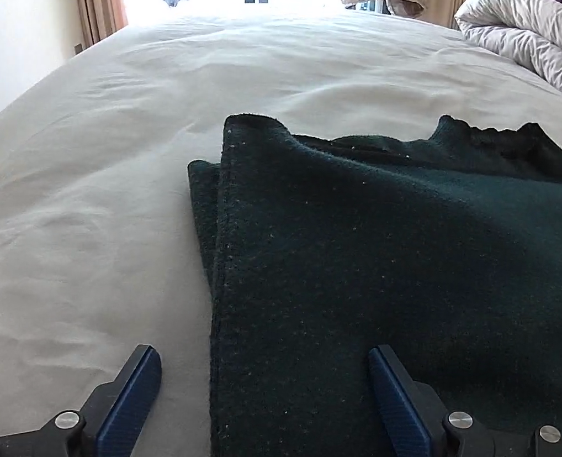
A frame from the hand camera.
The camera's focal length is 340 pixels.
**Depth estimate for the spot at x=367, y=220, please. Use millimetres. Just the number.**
160

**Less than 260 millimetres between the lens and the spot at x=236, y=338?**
Yes

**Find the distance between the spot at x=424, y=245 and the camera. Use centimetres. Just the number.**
15.0

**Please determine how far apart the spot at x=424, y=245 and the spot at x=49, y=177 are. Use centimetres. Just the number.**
26.8

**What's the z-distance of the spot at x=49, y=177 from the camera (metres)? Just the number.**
0.225

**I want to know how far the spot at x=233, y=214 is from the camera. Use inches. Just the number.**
6.2

